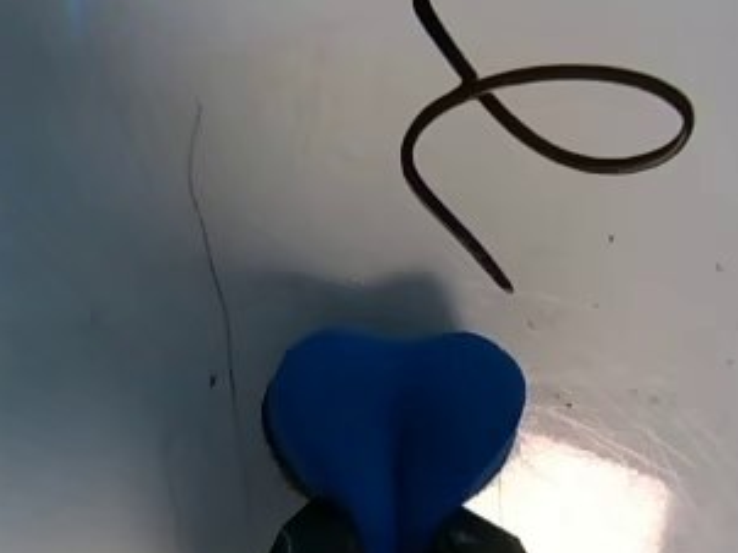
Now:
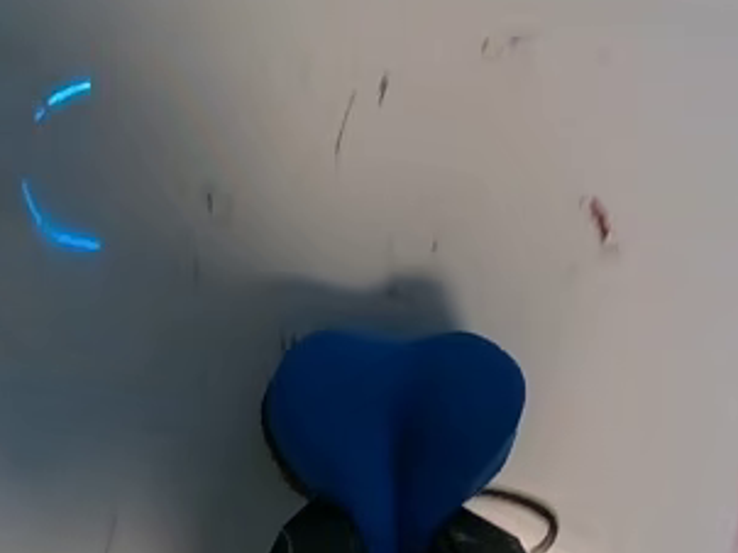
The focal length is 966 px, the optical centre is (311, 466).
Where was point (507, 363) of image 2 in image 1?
on the gripper
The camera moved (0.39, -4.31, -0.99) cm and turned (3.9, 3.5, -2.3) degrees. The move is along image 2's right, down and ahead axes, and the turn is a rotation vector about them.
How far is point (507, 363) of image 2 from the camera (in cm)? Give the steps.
Same point in image 1: it moves with the camera, so can't triangulate
Estimated depth ≈ 12.0 cm
